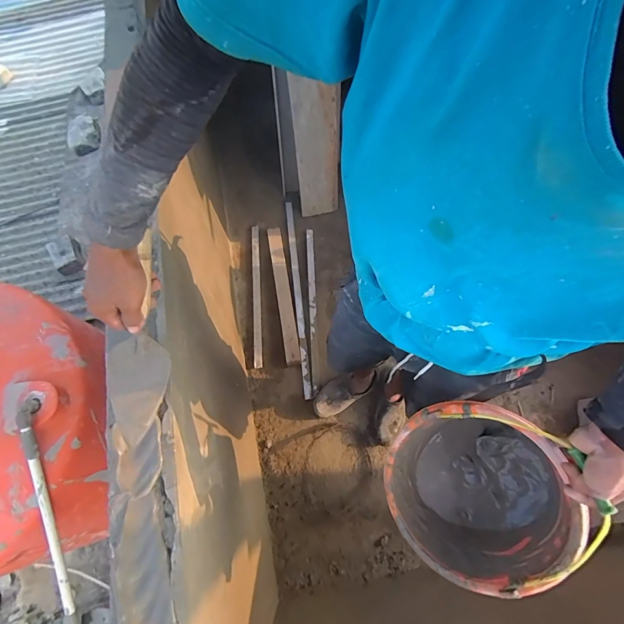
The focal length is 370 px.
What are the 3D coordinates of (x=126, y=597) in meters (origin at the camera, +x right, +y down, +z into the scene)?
(-0.231, 0.354, 0.458)

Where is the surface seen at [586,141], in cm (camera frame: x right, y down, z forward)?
(11.9, -7.4, 15.9)

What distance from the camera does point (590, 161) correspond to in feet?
0.53

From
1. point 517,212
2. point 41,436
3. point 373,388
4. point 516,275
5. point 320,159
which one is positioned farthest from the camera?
point 320,159

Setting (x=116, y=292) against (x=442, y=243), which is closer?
(x=442, y=243)

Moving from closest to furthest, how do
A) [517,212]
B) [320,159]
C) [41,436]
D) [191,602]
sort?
[517,212] < [191,602] < [41,436] < [320,159]

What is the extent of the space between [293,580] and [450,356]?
104.4 centimetres

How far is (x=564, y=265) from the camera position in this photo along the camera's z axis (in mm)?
273

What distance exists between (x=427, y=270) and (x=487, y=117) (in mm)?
202

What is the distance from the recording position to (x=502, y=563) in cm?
57.3

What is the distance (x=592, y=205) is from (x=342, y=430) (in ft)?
4.01

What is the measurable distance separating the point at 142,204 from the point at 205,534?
50.1 centimetres

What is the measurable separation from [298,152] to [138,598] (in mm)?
1373

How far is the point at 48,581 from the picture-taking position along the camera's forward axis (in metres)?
1.75

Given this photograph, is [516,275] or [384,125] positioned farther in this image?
[516,275]

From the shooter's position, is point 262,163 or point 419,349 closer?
point 419,349

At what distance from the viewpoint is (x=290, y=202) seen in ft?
5.41

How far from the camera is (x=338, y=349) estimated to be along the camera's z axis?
31.91 inches

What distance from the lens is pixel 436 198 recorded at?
11.39 inches

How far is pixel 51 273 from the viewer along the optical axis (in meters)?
2.33

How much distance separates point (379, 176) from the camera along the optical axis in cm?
29.7

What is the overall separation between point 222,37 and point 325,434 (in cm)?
120.6

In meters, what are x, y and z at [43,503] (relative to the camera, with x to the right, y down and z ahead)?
(-0.655, 0.467, 0.900)
